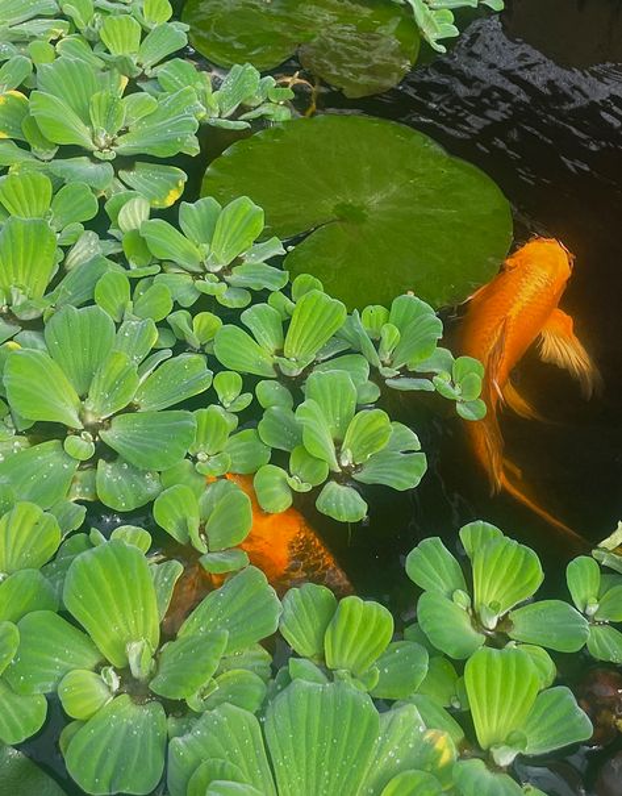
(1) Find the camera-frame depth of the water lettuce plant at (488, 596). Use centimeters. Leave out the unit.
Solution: 75.4
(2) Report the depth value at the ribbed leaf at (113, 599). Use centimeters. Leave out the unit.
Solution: 69.1
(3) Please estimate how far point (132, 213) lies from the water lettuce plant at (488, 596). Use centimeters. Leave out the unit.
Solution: 39.0
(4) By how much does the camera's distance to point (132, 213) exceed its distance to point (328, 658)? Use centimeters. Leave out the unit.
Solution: 18.9
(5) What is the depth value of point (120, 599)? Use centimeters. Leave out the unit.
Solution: 69.3
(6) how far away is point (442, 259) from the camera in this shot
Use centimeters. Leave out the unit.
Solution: 96.7
